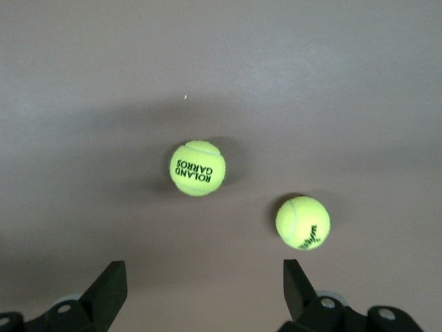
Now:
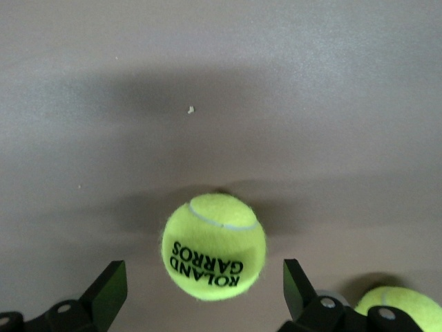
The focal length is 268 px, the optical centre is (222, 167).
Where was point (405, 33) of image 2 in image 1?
[293, 58]
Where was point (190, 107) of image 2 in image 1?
[185, 94]
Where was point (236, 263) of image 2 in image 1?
[209, 168]
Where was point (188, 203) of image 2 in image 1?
[184, 144]
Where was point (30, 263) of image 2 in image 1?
[82, 193]
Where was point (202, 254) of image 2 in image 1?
[192, 163]
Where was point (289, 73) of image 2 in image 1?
[237, 77]
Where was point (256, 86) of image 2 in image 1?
[220, 83]
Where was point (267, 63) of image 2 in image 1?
[225, 72]
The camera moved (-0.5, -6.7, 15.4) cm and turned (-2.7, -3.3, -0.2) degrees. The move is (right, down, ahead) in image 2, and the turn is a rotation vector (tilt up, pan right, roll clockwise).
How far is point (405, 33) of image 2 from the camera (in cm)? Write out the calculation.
Same point in image 1: (293, 58)
Lens distortion: small
With the camera's turn undone = (293, 58) rotated by (2.7, 3.3, 0.2) degrees = (312, 41)
Disparity in x = 312 - 405 = -93 px
Pixels from centre = 312 - 222 = 90 px
Depth = (focal length * move right - pixels from centre * move ahead) / disparity = (268 * (-0.5) - 90 * 15.4) / (-93) = (-134 - 1386) / (-93) = -1520 / (-93) = 16.3 cm
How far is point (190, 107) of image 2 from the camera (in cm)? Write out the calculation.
Same point in image 1: (185, 94)
Lens distortion: small
With the camera's turn undone = (185, 94) rotated by (2.7, 3.3, 0.2) degrees = (200, 81)
Disparity in y = 81 - 107 = -26 px
Pixels from centre = 81 - 167 = -86 px
Depth = (focal length * move down - pixels from centre * move ahead) / disparity = (268 * (-6.7) - (-86) * 15.4) / (-26) = (-1795.6 - (-1324.4)) / (-26) = -471.2 / (-26) = 18.1 cm
